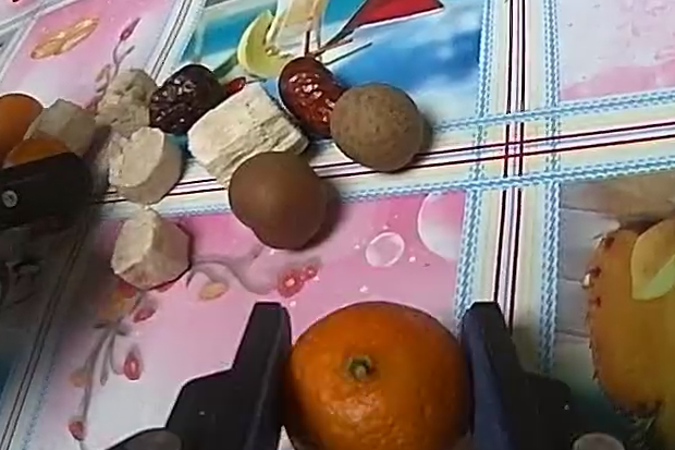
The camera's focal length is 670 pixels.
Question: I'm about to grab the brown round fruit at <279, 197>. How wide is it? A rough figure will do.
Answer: Roughly 26 mm.

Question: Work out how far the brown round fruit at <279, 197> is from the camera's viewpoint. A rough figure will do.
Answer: Roughly 163 mm.

